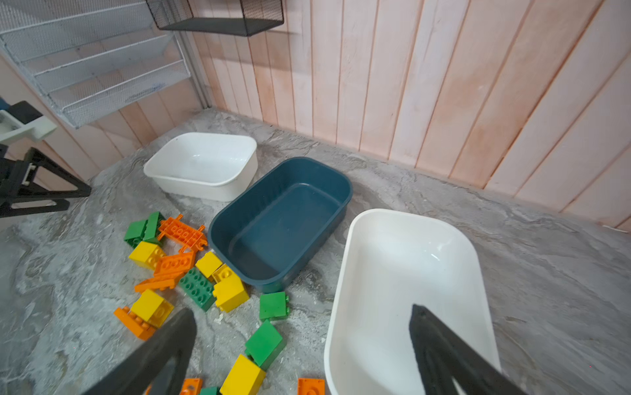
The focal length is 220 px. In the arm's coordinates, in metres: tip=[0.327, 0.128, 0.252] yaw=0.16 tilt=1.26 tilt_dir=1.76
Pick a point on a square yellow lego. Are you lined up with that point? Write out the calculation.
Square yellow lego: pixel (244, 380)
Where the gripper would land, going straight down: (319, 391)
Offset right in the picture ≈ -0.084 m
Offset up in the picture ≈ 0.008 m
Picture right, in the arm's axes = (cos(yaw), sin(yaw)) = (cos(0.16), sin(0.16)) = (0.987, 0.159)
Picture up, in the arm's axes = (-sin(yaw), cos(yaw)) = (-0.159, 0.987)
Move = offset right × picture right + offset up × picture up = -0.084 × (0.987, 0.159) + 0.008 × (-0.159, 0.987) = (-0.084, -0.005) m
New position = tip + move = (0.327, 0.128) + (-0.084, -0.005) = (0.243, 0.123) m
Distance to move = √((-0.084)² + (-0.005)²) = 0.084 m
Lined up (within 0.02 m)? 0.084 ≥ 0.02, so no
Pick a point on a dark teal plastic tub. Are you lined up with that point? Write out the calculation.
Dark teal plastic tub: pixel (270, 231)
Where the gripper would land, going straight down: (319, 391)
Offset right in the picture ≈ -0.077 m
Offset up in the picture ≈ 0.220 m
Picture right, in the arm's axes = (cos(yaw), sin(yaw)) = (cos(0.16), sin(0.16)) = (0.987, 0.159)
Picture up, in the arm's axes = (-sin(yaw), cos(yaw)) = (-0.159, 0.987)
Move = offset right × picture right + offset up × picture up = -0.077 × (0.987, 0.159) + 0.220 × (-0.159, 0.987) = (-0.111, 0.205) m
New position = tip + move = (0.327, 0.128) + (-0.111, 0.205) = (0.216, 0.333) m
Distance to move = √((-0.111)² + 0.205²) = 0.233 m
Lined up (within 0.02 m)? 0.233 ≥ 0.02, so no
